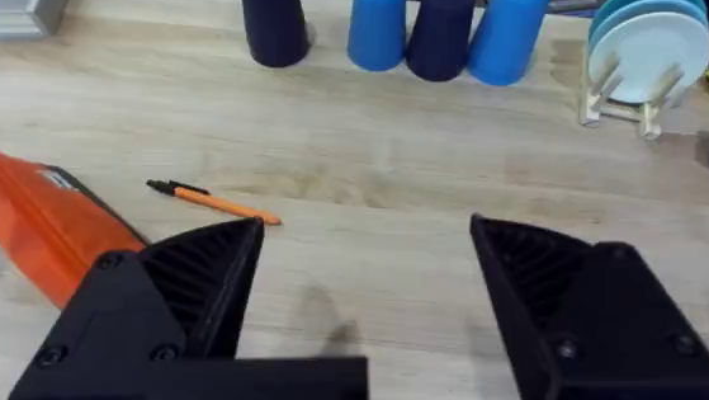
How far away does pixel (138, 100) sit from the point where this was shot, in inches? 21 in
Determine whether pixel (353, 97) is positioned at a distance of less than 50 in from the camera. yes
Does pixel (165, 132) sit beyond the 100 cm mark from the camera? no
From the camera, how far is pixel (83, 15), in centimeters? 60 cm
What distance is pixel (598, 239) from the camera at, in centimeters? 47 cm
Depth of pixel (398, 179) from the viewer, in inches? 20 in
